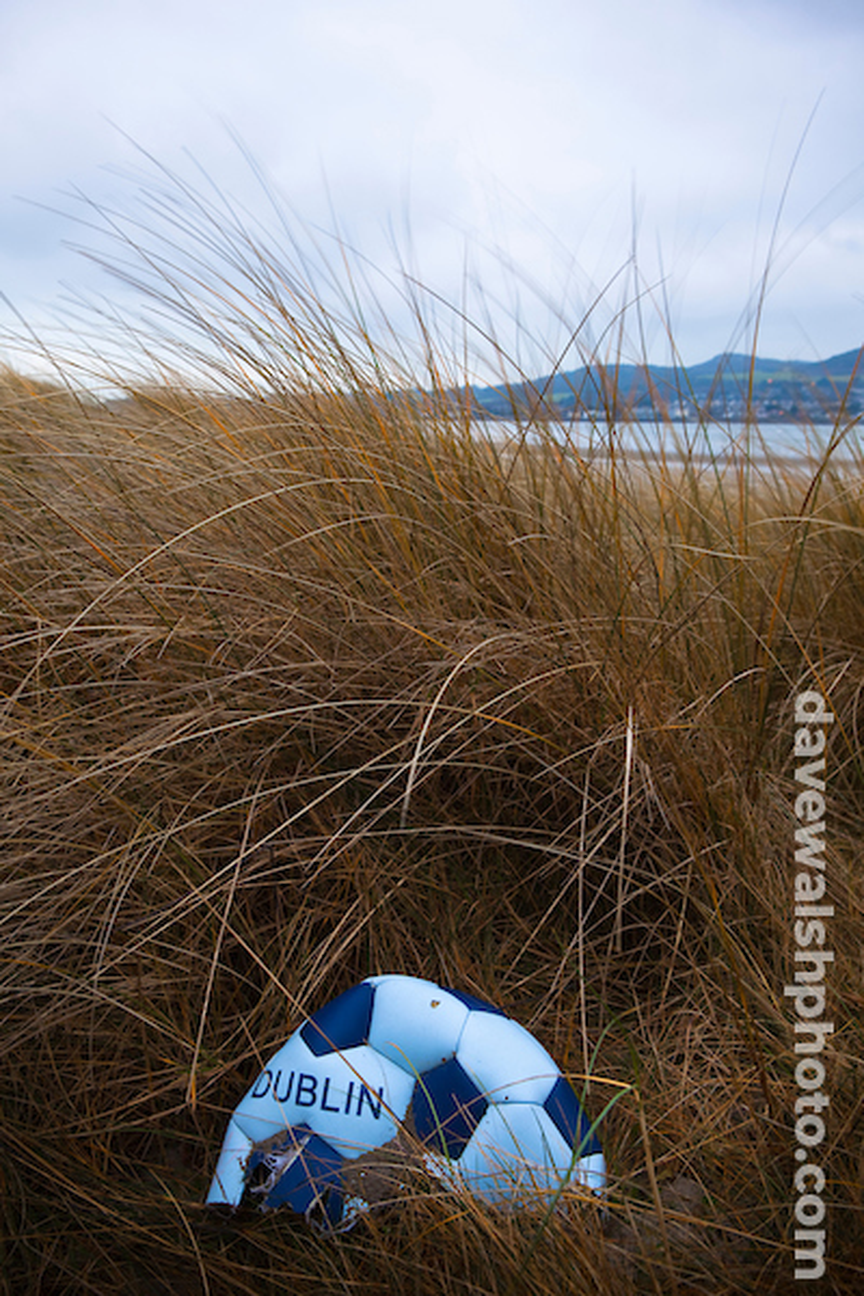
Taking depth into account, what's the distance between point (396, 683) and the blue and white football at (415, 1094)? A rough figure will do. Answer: Roughly 30 centimetres
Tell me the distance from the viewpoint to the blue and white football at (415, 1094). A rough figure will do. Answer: Roughly 65 centimetres
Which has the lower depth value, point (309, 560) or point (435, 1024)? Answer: Point (435, 1024)
